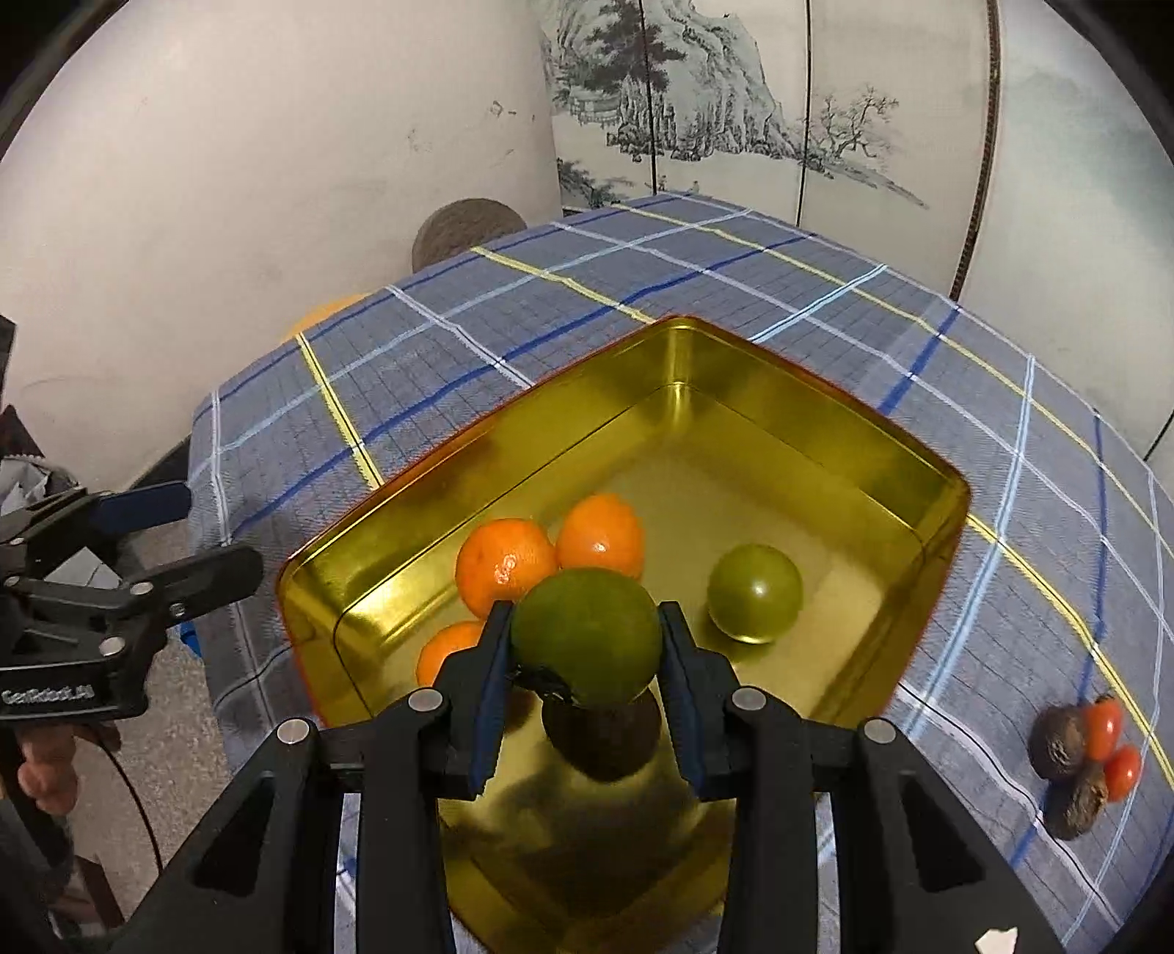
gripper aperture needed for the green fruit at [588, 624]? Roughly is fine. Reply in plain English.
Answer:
roughly 0.03 meters
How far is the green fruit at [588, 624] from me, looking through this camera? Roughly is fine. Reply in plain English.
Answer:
About 0.09 meters from the camera.
